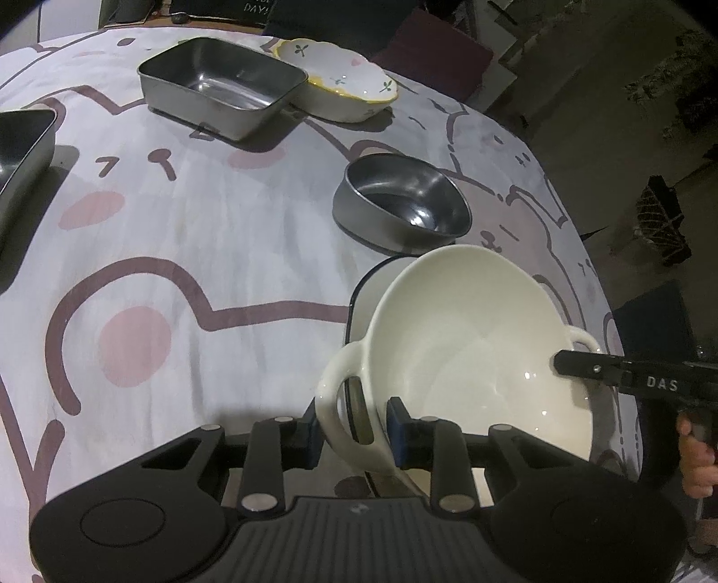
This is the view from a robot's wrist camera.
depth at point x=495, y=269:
206 millimeters.
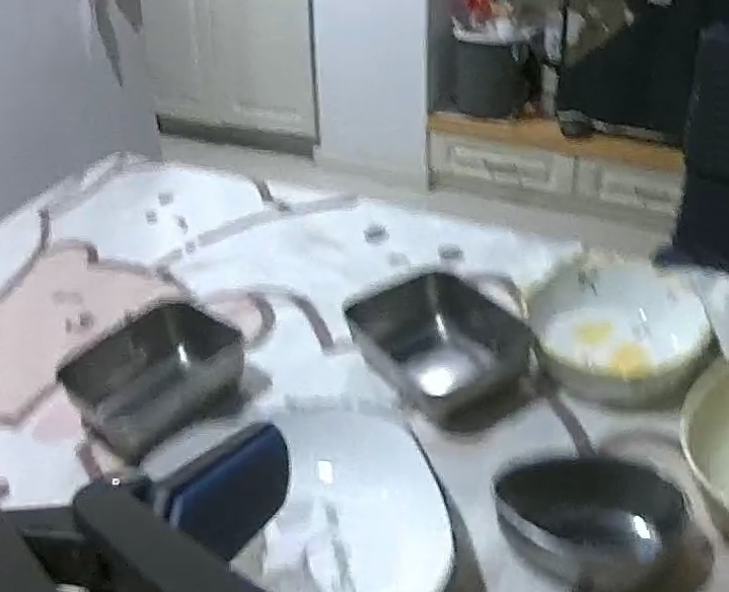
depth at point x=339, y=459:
470 millimeters.
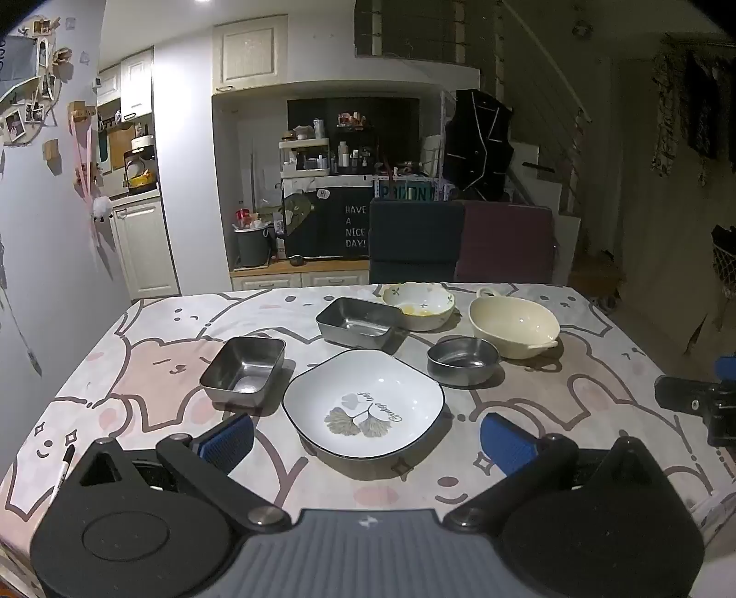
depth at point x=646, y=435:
386 millimeters.
